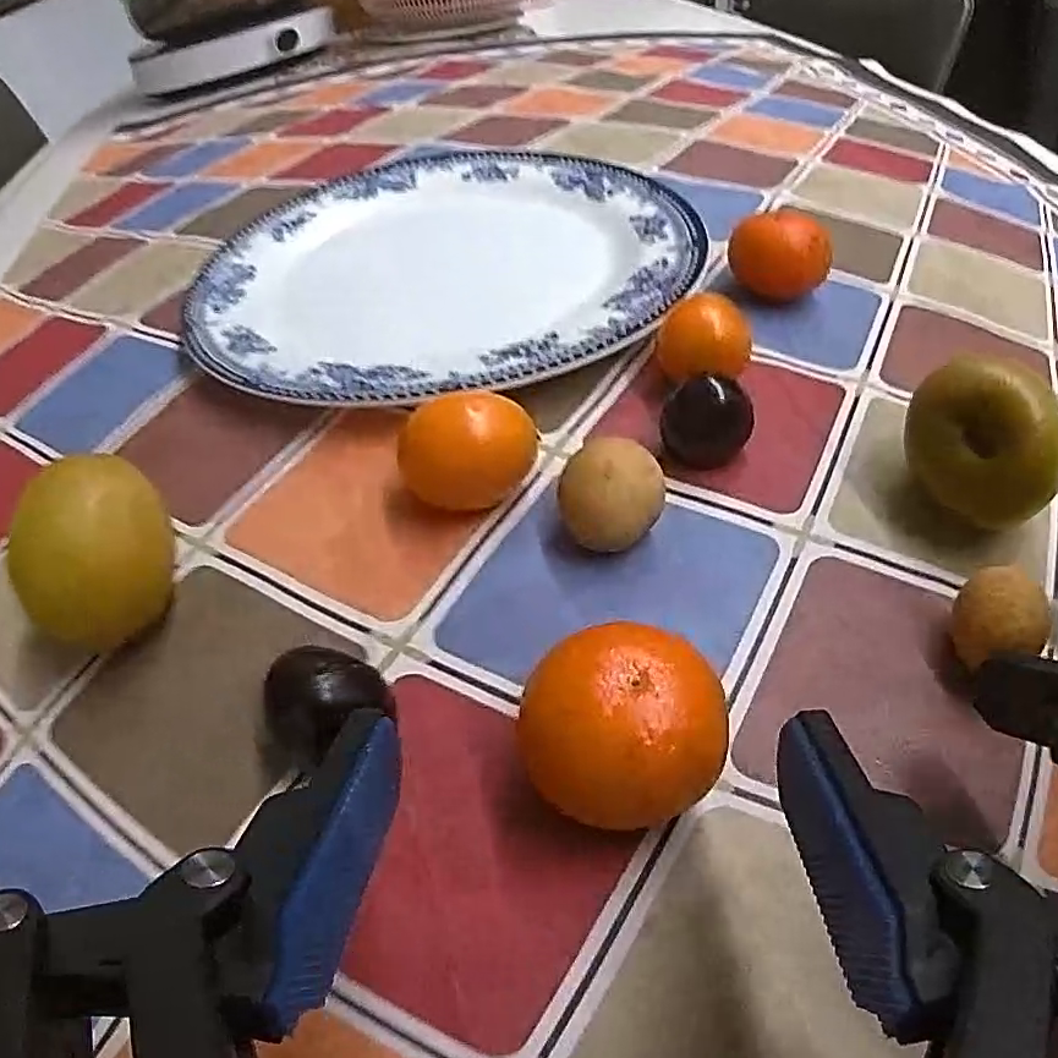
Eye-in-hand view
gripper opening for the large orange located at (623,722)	3.9 cm.
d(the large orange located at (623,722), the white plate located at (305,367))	17.4 cm.
